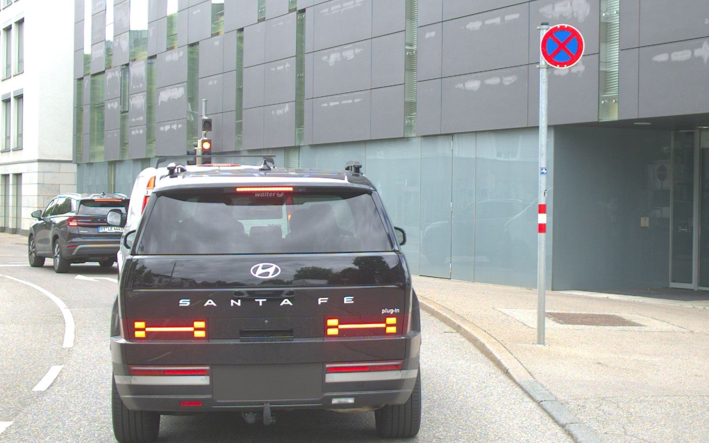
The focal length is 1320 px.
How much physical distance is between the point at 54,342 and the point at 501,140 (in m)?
11.6

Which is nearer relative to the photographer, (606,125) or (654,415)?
(654,415)

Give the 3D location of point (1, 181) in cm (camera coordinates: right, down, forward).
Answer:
(-1762, -201, 6606)

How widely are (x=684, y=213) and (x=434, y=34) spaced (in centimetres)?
611

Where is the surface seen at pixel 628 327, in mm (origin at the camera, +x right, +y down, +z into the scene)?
(3093, 1187, 14899)

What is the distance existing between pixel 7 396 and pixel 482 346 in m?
5.01

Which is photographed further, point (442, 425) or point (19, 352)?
point (19, 352)

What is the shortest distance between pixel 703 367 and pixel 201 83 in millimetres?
28785

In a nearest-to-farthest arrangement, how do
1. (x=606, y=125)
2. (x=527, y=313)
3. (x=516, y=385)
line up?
(x=516, y=385), (x=527, y=313), (x=606, y=125)

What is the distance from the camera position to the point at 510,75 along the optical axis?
23.4 m

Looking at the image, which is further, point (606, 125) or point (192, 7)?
point (192, 7)

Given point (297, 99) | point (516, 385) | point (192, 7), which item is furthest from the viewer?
point (192, 7)

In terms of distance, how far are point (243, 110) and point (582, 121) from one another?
1567cm

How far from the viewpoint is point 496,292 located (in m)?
20.4

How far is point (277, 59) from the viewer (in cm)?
3331

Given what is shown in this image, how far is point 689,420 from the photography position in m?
8.93

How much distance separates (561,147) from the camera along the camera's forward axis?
880 inches

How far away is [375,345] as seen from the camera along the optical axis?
739 centimetres

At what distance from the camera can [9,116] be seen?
66.2m

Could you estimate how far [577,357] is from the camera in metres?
12.1

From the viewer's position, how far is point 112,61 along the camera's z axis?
4758 cm

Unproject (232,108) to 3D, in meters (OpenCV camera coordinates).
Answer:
(-3.34, -3.08, 36.10)

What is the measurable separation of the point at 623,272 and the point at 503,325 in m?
8.50
